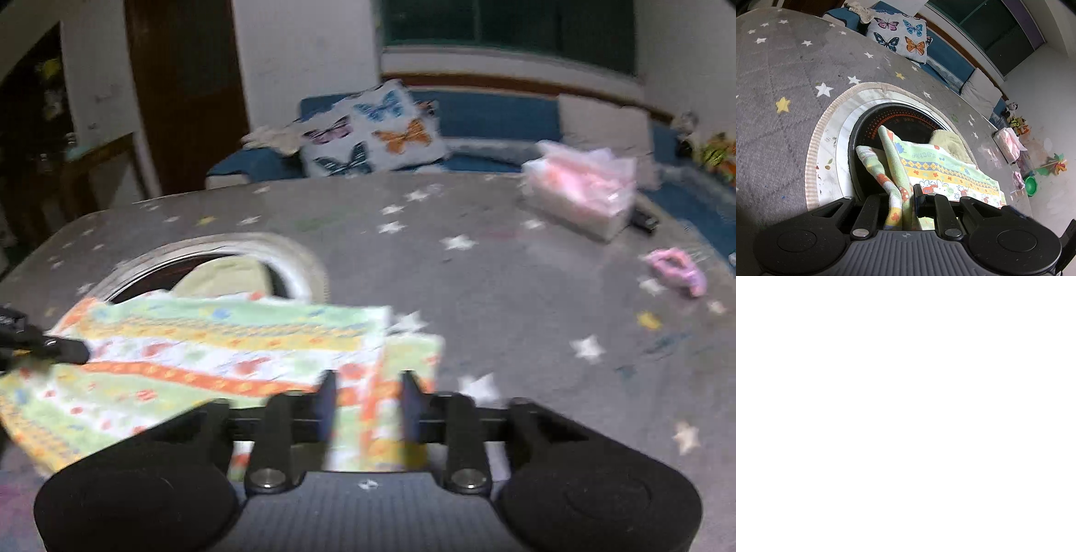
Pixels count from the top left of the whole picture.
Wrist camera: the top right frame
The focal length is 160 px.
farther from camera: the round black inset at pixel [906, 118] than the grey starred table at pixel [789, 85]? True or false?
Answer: True
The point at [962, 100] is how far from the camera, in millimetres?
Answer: 523 mm or so.
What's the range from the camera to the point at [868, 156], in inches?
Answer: 6.3 in or so.
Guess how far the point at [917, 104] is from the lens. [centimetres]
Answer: 30.4 cm.
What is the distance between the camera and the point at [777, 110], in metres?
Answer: I'd estimate 0.123 m.
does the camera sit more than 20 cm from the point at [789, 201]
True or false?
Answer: False
